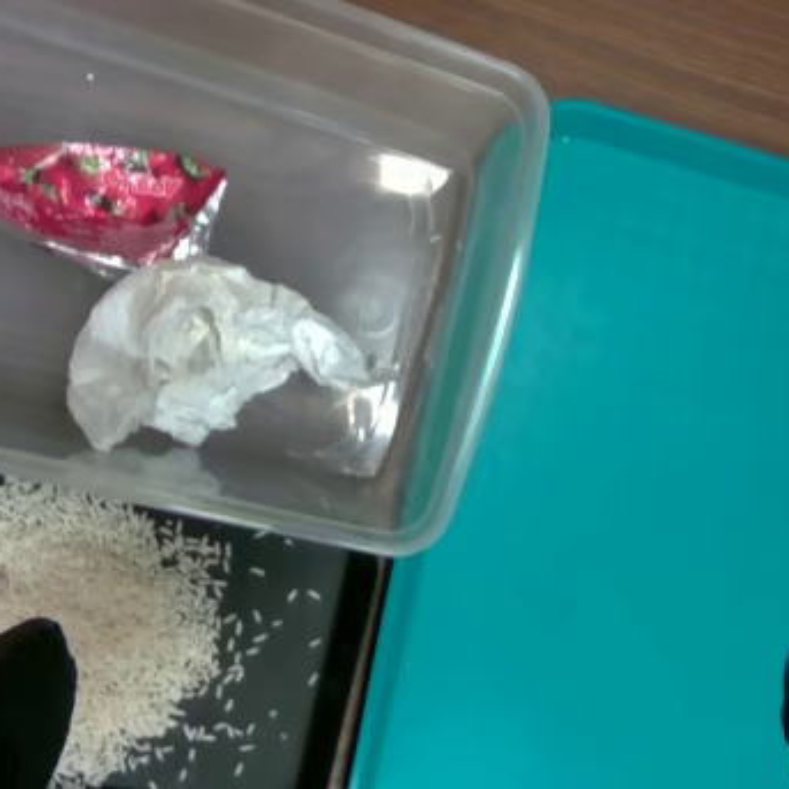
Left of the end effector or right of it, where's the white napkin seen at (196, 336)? left
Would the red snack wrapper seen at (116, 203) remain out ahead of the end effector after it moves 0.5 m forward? Nope.
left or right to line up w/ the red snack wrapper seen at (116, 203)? left
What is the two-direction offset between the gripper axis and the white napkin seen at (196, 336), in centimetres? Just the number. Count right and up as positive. (-10.2, -4.6)
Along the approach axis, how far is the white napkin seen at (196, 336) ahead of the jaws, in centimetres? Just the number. 23.0
